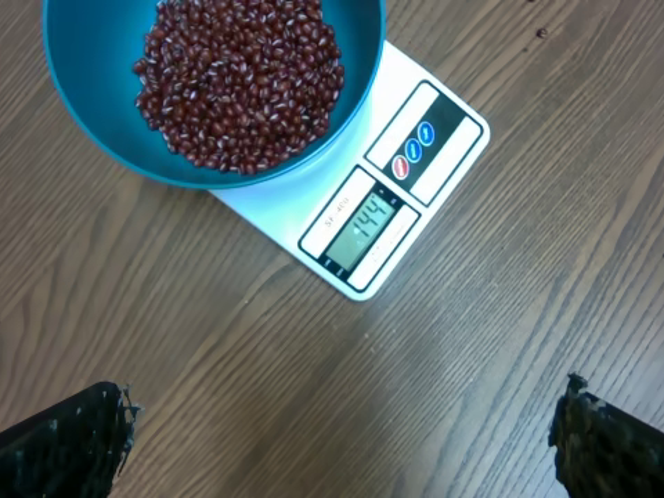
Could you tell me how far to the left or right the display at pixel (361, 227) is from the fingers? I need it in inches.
0.4 in to the right
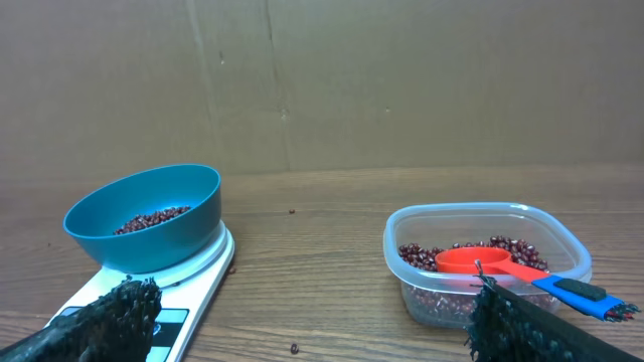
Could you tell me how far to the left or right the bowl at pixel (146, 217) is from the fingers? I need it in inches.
9.0 in to the left
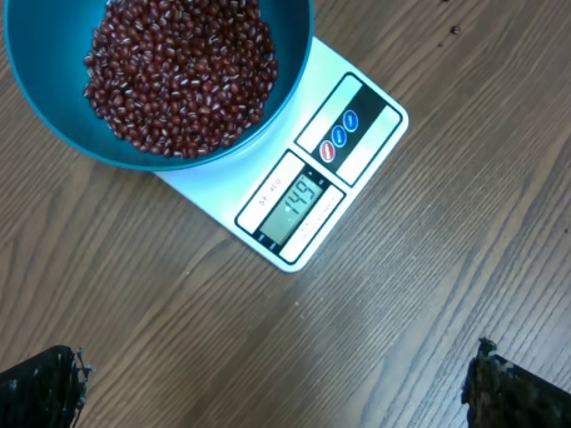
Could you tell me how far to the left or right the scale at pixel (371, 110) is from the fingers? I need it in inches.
2.7 in to the right
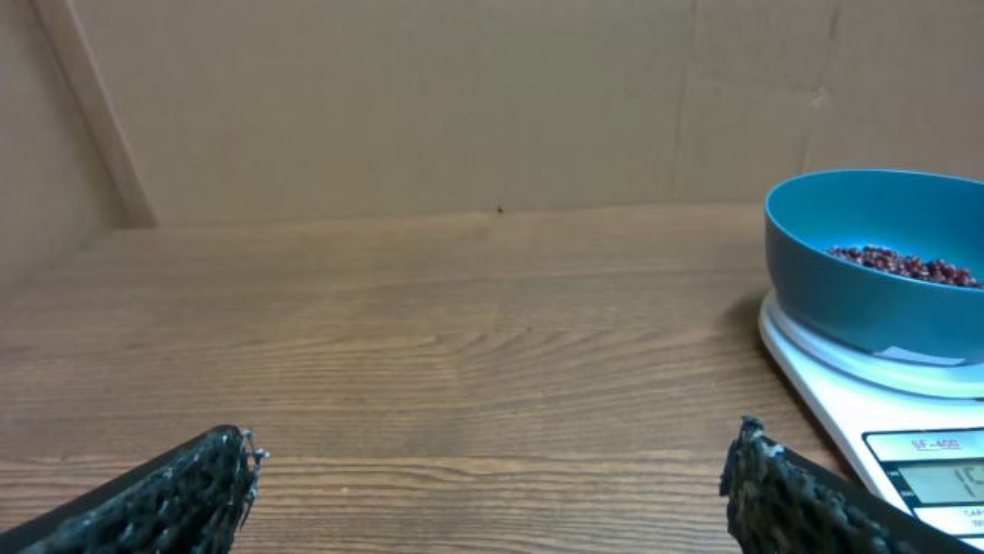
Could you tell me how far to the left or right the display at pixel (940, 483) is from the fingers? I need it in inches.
8.6 in to the right
